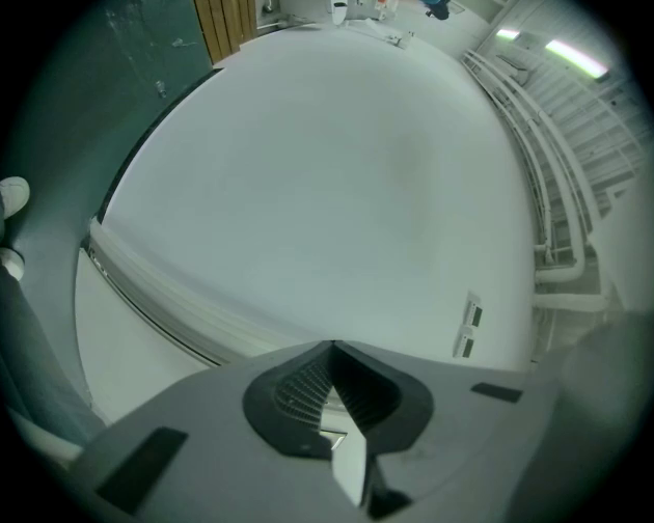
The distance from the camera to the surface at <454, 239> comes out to 426 mm.
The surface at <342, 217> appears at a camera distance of 375 mm.
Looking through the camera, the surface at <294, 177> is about 372 mm away.
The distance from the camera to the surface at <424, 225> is 411 mm.
